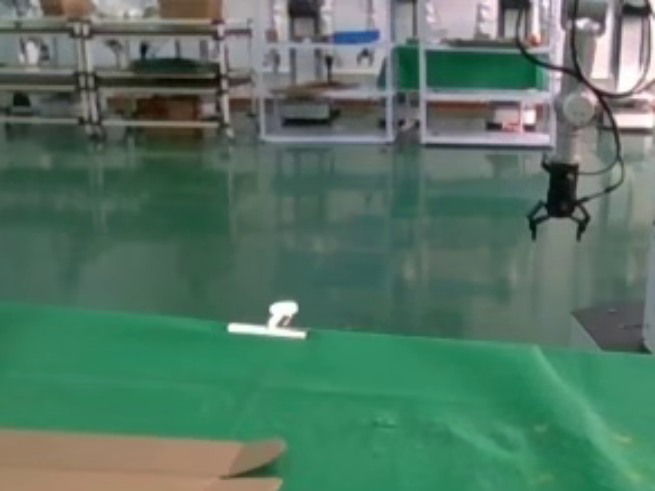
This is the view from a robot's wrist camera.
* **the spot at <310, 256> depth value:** 3.38 metres
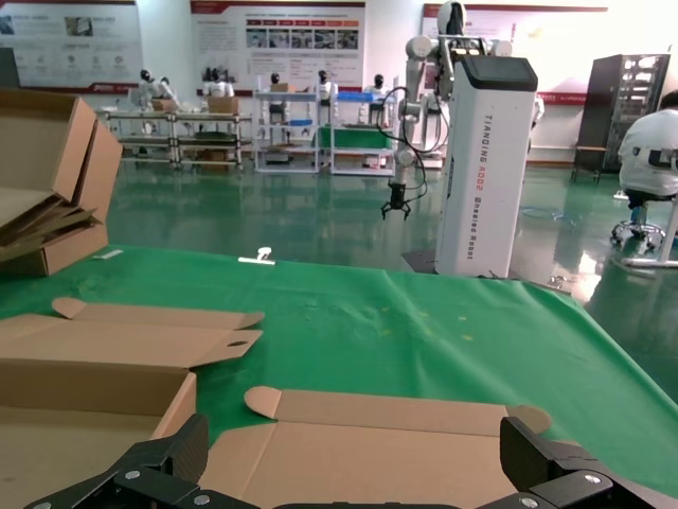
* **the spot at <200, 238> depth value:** 3.01 metres
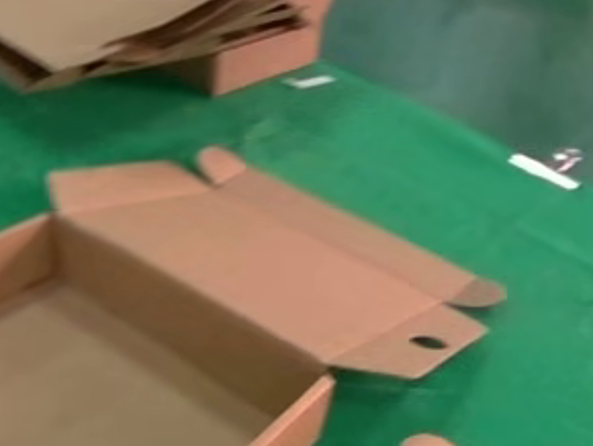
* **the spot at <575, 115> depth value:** 2.61 metres
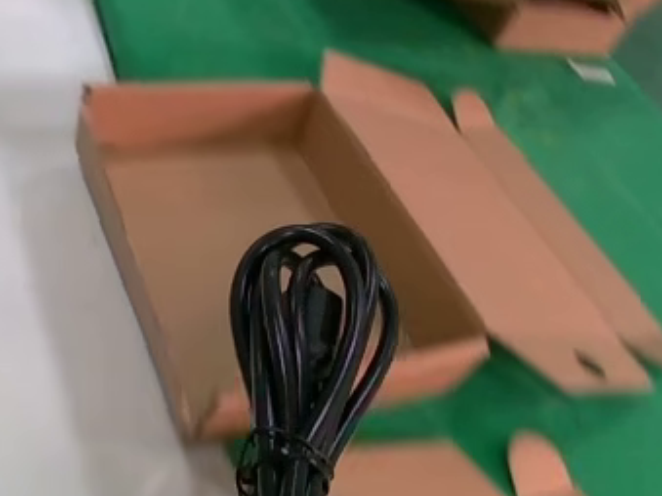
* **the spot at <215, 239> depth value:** 0.50 metres
